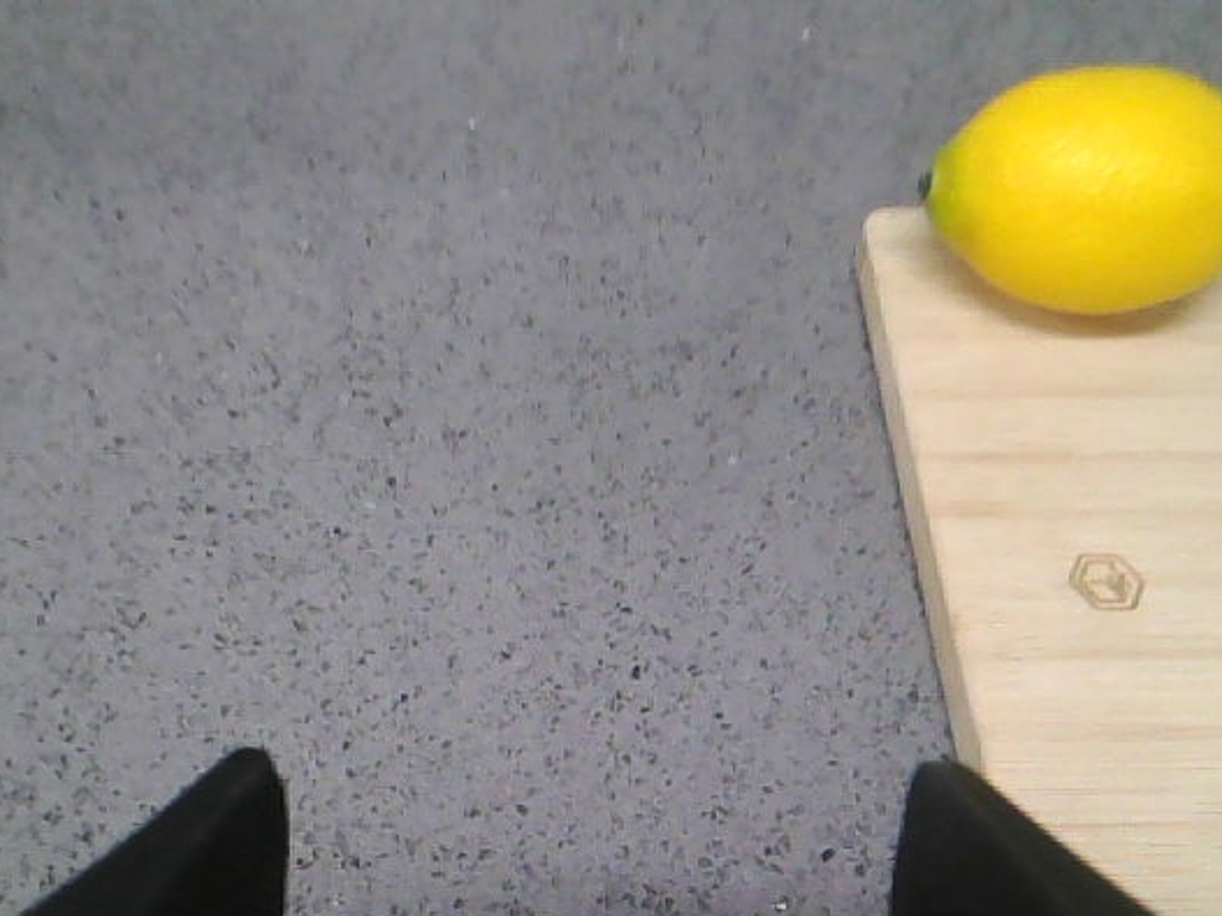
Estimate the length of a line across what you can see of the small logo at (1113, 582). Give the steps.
Physical size: about 1.7 cm
Edge pixels: (1070, 582), (1142, 582)
Size in the image = 1142 - 1070 = 72 px
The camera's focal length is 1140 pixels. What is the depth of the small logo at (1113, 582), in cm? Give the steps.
Depth = focal length * physical size / size in the image = 1140 * 1.7 / 72 = 26.9 cm
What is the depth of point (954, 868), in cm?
10.0
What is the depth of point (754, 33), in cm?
44.2
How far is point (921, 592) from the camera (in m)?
0.300
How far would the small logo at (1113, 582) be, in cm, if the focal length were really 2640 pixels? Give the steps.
Depth = focal length * physical size / size in the image = 2640 * 1.7 / 72 = 62.3 cm
